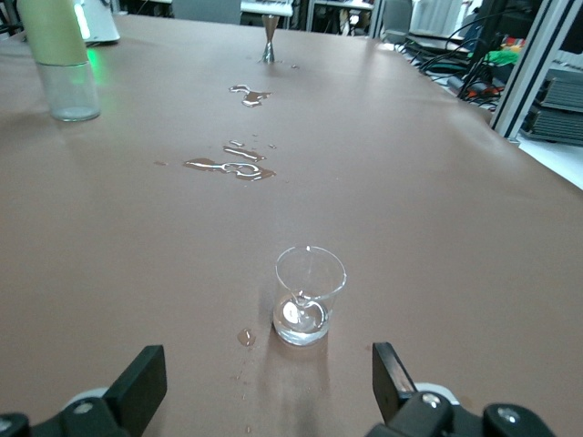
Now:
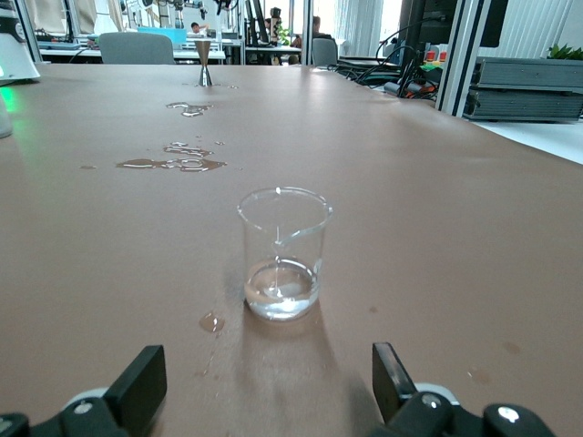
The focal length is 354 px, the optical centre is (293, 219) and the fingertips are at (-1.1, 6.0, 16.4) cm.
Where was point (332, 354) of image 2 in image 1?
[328, 380]
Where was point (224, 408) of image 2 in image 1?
[247, 407]
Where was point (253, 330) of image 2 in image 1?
[275, 350]
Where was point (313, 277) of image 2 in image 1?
[325, 317]
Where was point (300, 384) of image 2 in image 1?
[301, 398]
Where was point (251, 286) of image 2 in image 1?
[278, 313]
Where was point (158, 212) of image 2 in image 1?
[214, 223]
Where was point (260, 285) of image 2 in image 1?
[285, 314]
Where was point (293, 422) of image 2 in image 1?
[292, 427]
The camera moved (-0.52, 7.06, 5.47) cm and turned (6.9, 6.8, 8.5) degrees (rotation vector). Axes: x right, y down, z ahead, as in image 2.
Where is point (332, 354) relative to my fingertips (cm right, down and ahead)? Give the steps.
Same point in image 1: (328, 380)
Lens distortion: small
Without the rotation = (328, 380) rotated by (-6.9, -6.8, -8.5) degrees = (315, 428)
Parallax in y = 428 − 354 = 74 px
Pixels from centre = 428 − 219 = 209 px
Depth = (focal length × move down − pixels from centre × move ahead) ÷ parallax = (354 × 7.06 − 209 × 5.47) ÷ 74 = (2499.24 − 1143.23) ÷ 74 = 1356.01 ÷ 74 = 18.3 cm
Right of the camera = (x − centre x) × depth ÷ focal length = (332 − 293) × 18.3 ÷ 354 = 2.0 cm
Down from the camera = (y − centre y) × depth ÷ focal length = (354 − 219) × 18.3 ÷ 354 = 7.0 cm
Offset = (right, down, depth) − fingertips = (2.0, 7.0, 18.3) − (-1.1, 6.0, 16.4) = (3.1, 1.0, 1.9) cm
Between the fingers? no
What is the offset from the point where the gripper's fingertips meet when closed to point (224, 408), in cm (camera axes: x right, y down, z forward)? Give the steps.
Same point in image 1: (247, 407)
Lens distortion: small
Without the rotation = (247, 407) rotated by (-6.9, -6.8, -8.5) degrees = (233, 479)
Parallax in y = 479 − 408 = 71 px
Pixels from centre = 479 − 219 = 260 px
Depth = (focal length × move down − pixels from centre × move ahead) ÷ parallax = (354 × 7.06 − 260 × 5.47) ÷ 71 = (2499.24 − 1422.2) ÷ 71 = 1077.04 ÷ 71 = 15.2 cm
Right of the camera = (x − centre x) × depth ÷ focal length = (224 − 293) × 15.2 ÷ 354 = -3.0 cm
Down from the camera = (y − centre y) × depth ÷ focal length = (408 − 219) × 15.2 ÷ 354 = 8.1 cm
Offset = (right, down, depth) − fingertips = (-3.0, 8.1, 15.2) − (-1.1, 6.0, 16.4) = (-1.9, 2.1, -1.2) cm
Between the fingers? no
